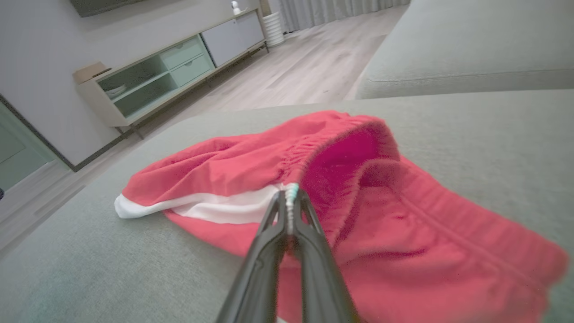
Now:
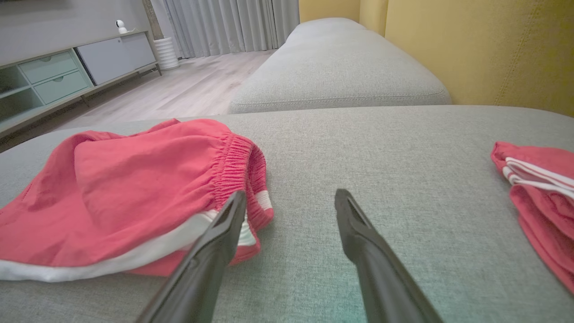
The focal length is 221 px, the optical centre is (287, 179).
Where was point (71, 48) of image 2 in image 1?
[197, 34]
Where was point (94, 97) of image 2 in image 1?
[215, 78]
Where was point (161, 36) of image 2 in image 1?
[269, 11]
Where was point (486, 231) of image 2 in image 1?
out of view
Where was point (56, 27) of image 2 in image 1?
[185, 15]
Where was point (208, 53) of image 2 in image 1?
[312, 23]
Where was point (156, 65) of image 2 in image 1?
[264, 43]
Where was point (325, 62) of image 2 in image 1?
[509, 15]
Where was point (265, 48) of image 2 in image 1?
[377, 9]
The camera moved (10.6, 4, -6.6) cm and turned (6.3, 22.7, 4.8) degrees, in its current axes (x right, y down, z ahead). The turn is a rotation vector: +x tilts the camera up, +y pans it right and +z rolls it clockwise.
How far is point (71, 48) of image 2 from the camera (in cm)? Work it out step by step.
Same point in image 1: (197, 34)
Lens distortion: too large to triangulate
Depth by eye ~ 167.5 cm
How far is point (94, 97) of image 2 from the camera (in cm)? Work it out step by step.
Same point in image 1: (215, 78)
Lens distortion: too large to triangulate
Depth by eye ~ 225.5 cm
